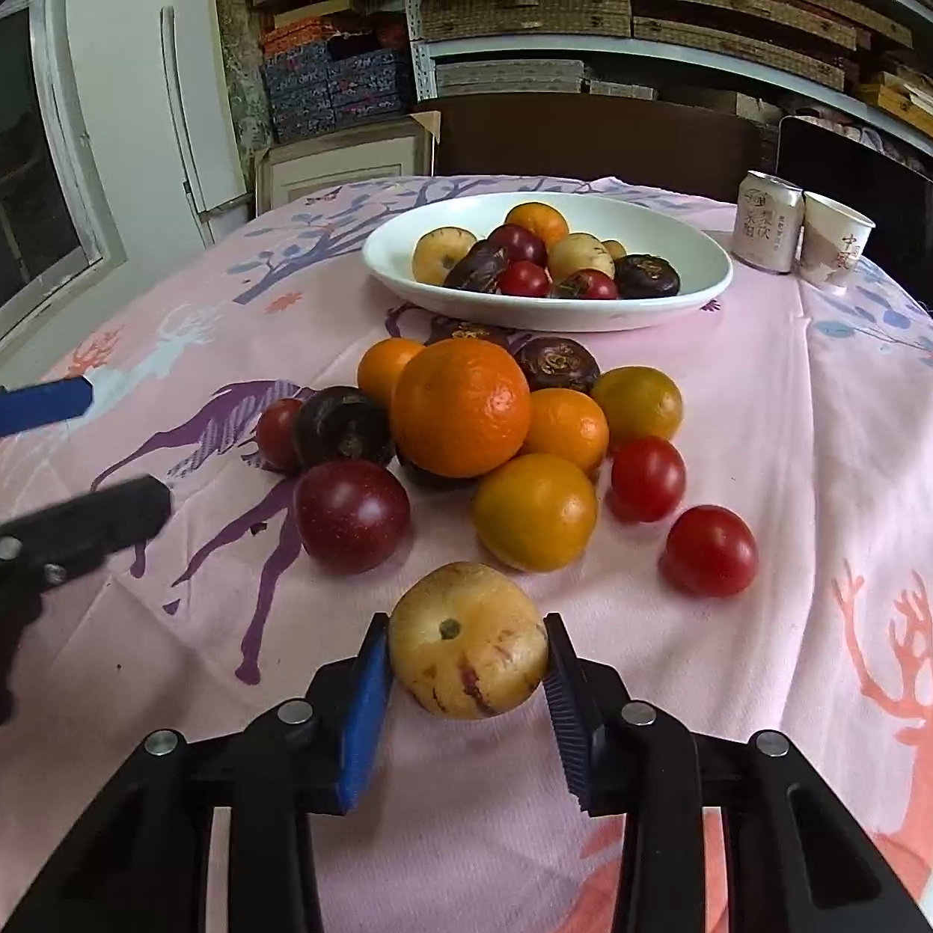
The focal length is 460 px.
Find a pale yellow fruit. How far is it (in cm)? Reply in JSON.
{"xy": [467, 641], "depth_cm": 9.7}
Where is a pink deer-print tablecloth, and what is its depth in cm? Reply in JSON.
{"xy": [840, 465], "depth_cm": 16.2}
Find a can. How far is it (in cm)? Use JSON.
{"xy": [770, 221], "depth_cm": 27.4}
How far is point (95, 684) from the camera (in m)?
0.129
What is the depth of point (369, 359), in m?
0.188
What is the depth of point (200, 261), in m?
0.422
